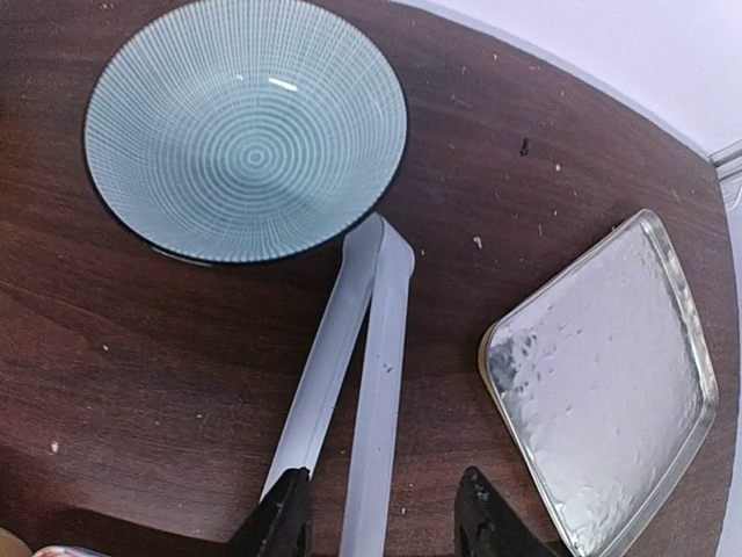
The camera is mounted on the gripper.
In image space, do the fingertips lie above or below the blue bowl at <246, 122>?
below
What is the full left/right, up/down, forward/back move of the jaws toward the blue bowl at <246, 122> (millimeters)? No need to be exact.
left 59 mm, up 85 mm, forward 106 mm
